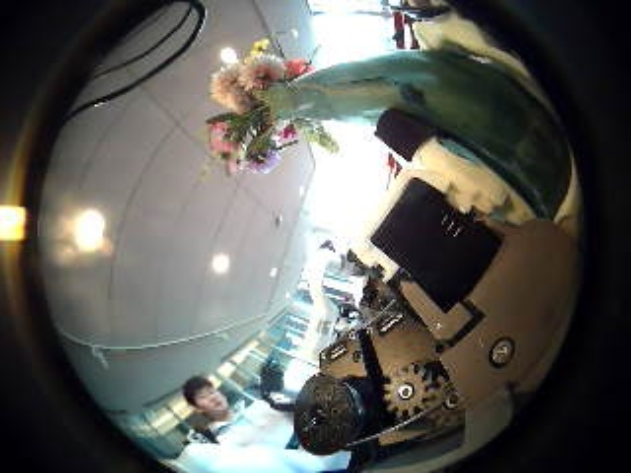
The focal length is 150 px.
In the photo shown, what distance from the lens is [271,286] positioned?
11.420ft

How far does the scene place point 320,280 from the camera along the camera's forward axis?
0.424m

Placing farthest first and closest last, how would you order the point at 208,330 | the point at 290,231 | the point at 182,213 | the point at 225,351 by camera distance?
the point at 290,231
the point at 225,351
the point at 208,330
the point at 182,213

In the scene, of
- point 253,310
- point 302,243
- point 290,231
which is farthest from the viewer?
point 302,243

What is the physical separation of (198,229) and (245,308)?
192.4 cm

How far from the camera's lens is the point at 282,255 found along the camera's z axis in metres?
3.764

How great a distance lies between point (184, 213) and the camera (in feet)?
4.025

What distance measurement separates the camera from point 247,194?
86.35 inches

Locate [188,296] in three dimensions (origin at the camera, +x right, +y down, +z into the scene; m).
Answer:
(-1.460, 0.762, 1.373)

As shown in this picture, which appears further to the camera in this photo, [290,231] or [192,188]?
[290,231]

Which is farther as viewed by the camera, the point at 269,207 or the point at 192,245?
the point at 269,207

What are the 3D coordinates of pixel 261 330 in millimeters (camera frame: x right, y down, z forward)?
(-1265, 2497, 3304)

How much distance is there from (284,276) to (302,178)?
2813mm

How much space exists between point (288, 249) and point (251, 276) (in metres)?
1.527

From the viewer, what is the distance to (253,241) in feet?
8.398

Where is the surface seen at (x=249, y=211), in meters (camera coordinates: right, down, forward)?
(-1.000, -0.345, 2.328)

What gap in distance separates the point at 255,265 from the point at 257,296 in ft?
2.621

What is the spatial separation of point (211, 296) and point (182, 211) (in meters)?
1.255

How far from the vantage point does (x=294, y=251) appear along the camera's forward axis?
4457 mm

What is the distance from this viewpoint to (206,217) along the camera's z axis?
1.529m

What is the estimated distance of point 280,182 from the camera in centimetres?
309.3

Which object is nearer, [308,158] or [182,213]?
[182,213]

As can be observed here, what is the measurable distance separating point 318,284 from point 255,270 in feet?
8.727
